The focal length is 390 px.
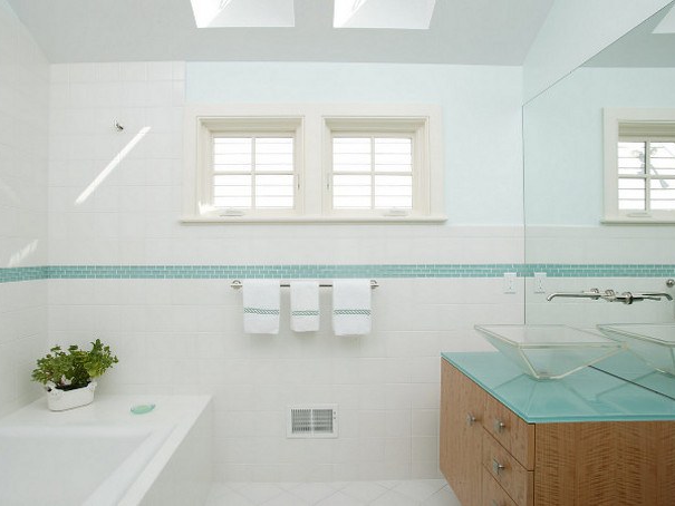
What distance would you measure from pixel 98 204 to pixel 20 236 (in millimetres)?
384

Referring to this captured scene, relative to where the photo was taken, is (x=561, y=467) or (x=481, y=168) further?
(x=481, y=168)

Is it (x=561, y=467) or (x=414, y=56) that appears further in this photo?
(x=414, y=56)

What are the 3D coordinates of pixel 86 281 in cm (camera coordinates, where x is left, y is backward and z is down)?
(137, -210, 16)

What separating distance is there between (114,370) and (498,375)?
194cm

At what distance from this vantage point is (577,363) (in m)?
1.48

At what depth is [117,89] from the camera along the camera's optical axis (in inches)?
82.9

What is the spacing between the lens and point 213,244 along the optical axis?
6.95ft

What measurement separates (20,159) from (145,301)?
919mm

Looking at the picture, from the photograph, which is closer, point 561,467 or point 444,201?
point 561,467

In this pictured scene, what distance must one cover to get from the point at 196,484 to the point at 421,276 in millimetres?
1507

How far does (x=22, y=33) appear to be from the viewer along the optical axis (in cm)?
191

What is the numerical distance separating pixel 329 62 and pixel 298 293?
1.28 m

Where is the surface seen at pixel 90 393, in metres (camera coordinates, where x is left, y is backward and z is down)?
(1.25, -1.95, 0.72)

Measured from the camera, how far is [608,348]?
142 centimetres

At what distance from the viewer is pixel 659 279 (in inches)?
56.8

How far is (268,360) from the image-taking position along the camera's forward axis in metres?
2.13

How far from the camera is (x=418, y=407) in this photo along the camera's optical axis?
2.17 metres

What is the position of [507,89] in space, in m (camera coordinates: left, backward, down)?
(-0.95, -2.23, -0.92)

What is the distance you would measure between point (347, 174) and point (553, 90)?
44.4 inches

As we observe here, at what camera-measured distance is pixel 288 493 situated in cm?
203
